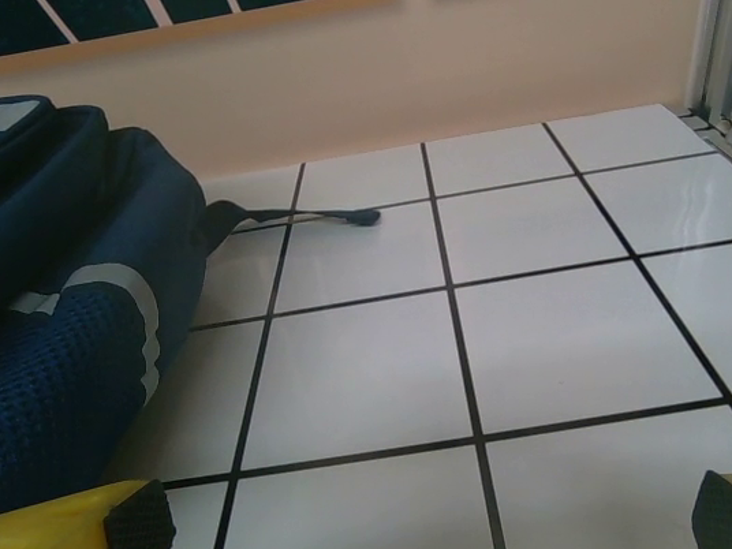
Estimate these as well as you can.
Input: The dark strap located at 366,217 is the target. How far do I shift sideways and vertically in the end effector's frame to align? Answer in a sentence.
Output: The in-plane displacement from the gripper axis to the dark strap located at 366,217 amounts to 3.8 cm left and 3.2 cm down.
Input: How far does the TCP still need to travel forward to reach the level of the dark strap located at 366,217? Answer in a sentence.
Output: Moving straight along its axis, the tool tip reaches the level of the dark strap located at 366,217 after 27.6 cm.
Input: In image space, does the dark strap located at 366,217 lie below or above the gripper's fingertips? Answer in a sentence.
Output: The dark strap located at 366,217 appears above the gripper's fingertips in the camera image.
